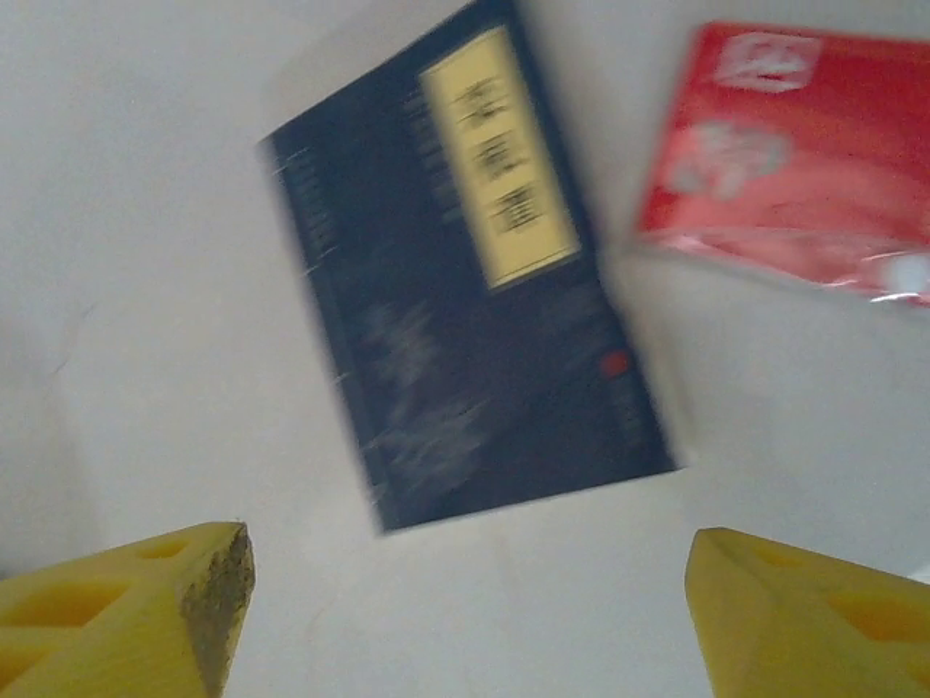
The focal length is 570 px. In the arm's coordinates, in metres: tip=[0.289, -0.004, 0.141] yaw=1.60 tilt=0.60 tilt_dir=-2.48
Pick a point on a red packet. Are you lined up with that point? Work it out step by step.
Red packet: at (801, 160)
Going straight down, the gripper lands at: (586, 451)
Error right in the image ≈ 0.066 m
Error up in the image ≈ 0.096 m
Image right, in the arm's axes = (cos(yaw), sin(yaw)) = (cos(1.60), sin(1.60)) = (-0.029, 1.000)
Image up, in the arm's axes = (-sin(yaw), cos(yaw)) = (-1.000, -0.029)
Move = error right × image right + error up × image up = 0.066 × (-0.029, 1.000) + 0.096 × (-1.000, -0.029) = (-0.098, 0.063) m
Target = tip + move = (0.289, -0.004) + (-0.098, 0.063) = (0.191, 0.059) m
Length of the move = √((-0.098)² + 0.063²) = 0.117 m
Lined up (within 0.02 m)? 0.117 ≥ 0.02, so no
